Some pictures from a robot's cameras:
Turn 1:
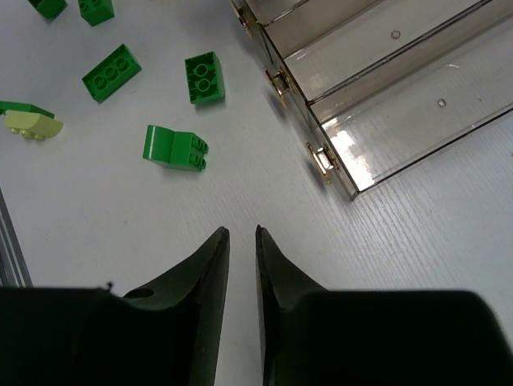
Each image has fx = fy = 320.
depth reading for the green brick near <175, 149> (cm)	30.5
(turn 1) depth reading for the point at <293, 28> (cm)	28.9
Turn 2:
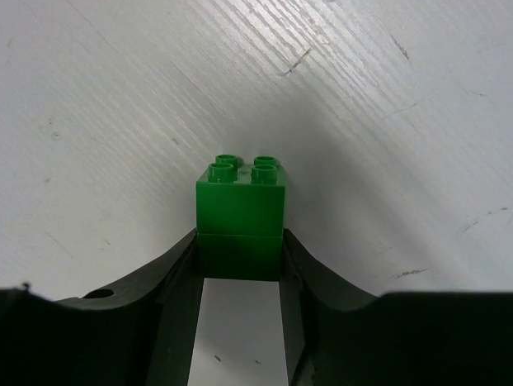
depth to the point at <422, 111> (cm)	13.0
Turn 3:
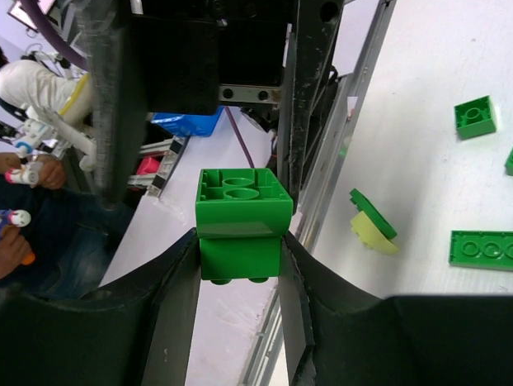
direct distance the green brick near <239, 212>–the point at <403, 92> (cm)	40.8
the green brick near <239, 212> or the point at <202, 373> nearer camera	green brick near <239, 212>
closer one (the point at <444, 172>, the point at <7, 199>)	point at <444, 172>
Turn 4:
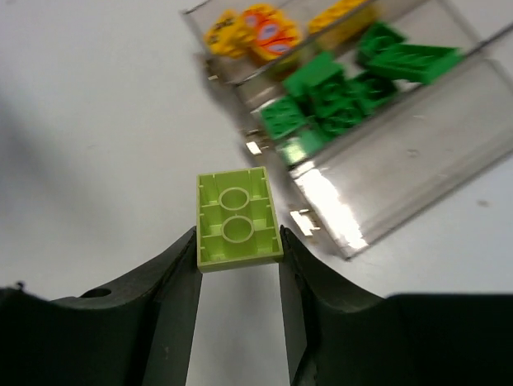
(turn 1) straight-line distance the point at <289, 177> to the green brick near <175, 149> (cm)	11.2
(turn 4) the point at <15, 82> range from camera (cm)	34.7
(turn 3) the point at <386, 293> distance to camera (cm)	33.0
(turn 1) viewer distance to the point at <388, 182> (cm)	28.9
